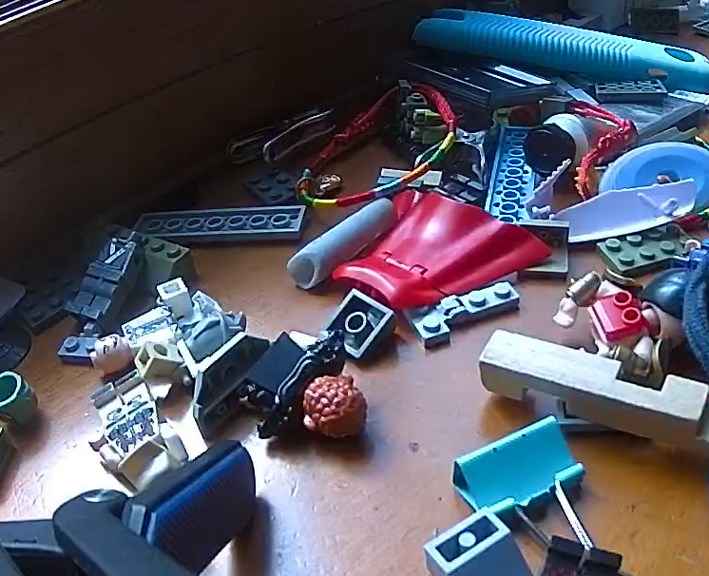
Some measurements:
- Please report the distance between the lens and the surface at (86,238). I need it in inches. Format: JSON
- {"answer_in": 9.7}
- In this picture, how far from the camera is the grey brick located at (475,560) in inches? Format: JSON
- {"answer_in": 5.1}
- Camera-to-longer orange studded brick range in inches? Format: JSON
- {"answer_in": null}
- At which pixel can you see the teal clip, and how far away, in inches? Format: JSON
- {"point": [516, 465], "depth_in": 5.8}
